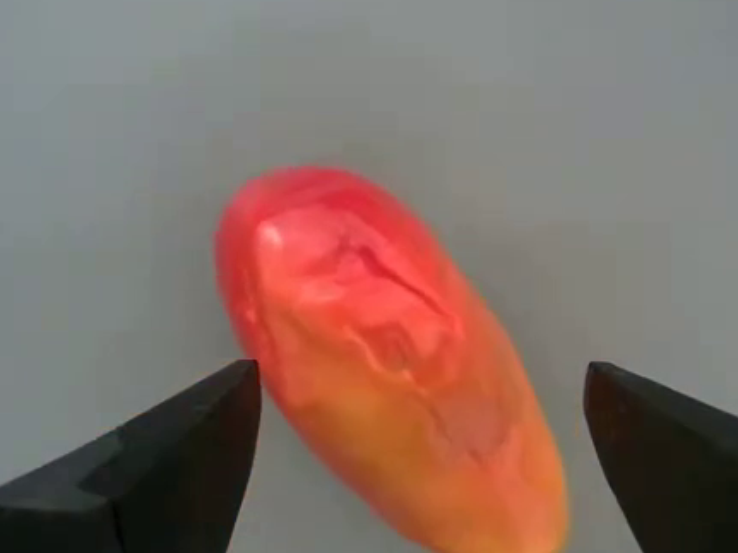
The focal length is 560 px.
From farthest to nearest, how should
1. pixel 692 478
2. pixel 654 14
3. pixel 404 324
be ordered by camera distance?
pixel 654 14
pixel 404 324
pixel 692 478

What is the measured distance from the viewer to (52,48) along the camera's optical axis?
6.61 inches

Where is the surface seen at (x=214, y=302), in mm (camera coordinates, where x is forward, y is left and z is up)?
(180, 50, -8)

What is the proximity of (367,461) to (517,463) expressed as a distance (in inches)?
1.44

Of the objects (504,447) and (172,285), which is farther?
(172,285)

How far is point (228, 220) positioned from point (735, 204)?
156 mm

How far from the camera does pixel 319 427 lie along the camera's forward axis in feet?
0.45

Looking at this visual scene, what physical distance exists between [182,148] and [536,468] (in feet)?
0.45

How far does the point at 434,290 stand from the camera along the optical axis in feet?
0.43

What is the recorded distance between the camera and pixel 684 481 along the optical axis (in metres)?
0.08

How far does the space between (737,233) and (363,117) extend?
125 mm

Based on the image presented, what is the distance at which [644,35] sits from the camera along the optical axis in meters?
0.17

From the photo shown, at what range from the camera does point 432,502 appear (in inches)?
5.28

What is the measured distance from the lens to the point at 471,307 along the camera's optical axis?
135 mm

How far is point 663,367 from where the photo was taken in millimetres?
183

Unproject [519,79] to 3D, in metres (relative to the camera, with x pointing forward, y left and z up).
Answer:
(0.169, -0.046, 0.060)

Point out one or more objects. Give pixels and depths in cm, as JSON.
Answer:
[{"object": "red-orange mango-like fruit", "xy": [387, 368], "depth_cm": 12.6}]

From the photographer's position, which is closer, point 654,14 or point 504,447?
point 504,447
